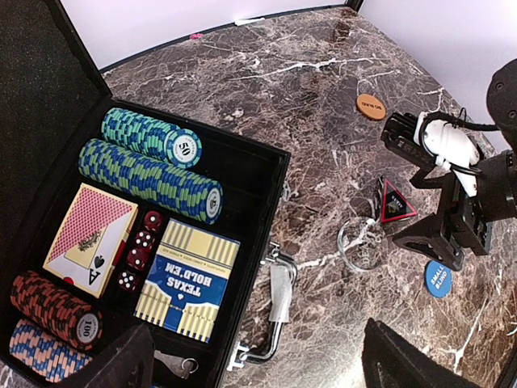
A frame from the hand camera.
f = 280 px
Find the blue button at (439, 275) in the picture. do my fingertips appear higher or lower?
lower
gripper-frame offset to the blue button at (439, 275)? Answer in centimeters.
23 to the right; 12 down; 15 forward
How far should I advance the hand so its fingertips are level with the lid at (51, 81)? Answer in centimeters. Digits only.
16
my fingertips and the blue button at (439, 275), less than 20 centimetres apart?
no
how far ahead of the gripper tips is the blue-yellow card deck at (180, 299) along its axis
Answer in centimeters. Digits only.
9
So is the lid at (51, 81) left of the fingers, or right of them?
left
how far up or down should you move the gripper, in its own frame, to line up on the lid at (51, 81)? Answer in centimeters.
10 up
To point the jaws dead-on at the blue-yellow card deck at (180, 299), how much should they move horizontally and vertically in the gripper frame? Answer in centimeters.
6 to the left; 8 down
